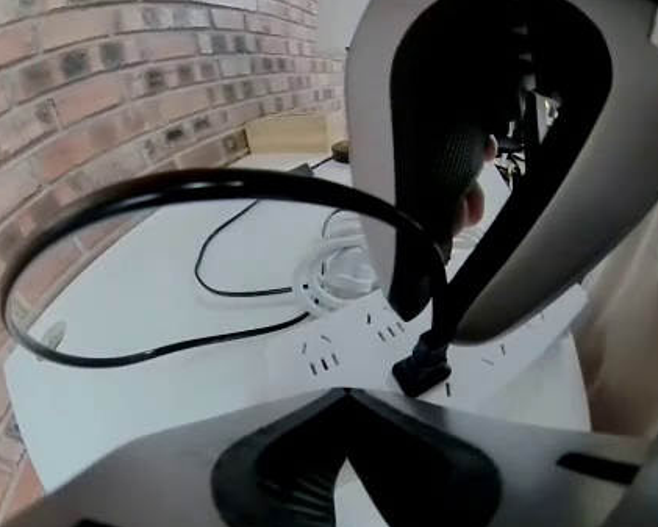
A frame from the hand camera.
distance the surface at column 307, row 61 to the surface at column 360, row 96	98.4cm
the surface at column 302, row 89/the surface at column 360, row 96 farther from lens	The surface at column 302, row 89
camera depth of the surface at column 393, row 82	6.5cm
the surface at column 205, row 241 depth from viewpoint	28.2cm
depth to the surface at column 364, row 118	7.8cm
camera range to the surface at column 186, row 399	13.8cm
